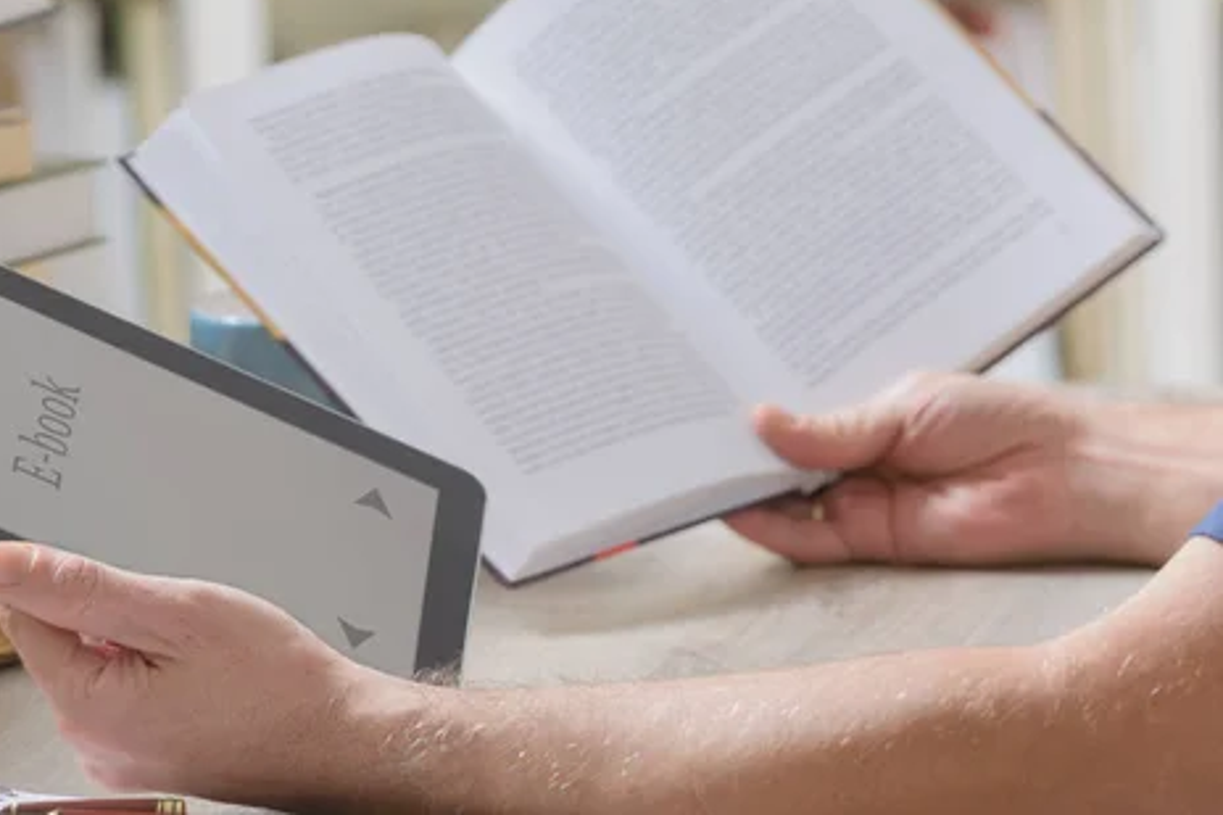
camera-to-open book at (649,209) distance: 1.25 m
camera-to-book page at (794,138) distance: 1.27 m
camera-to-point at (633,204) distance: 1.25 m
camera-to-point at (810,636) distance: 1.14 m
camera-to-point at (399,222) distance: 1.19 m
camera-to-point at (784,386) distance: 1.23 m
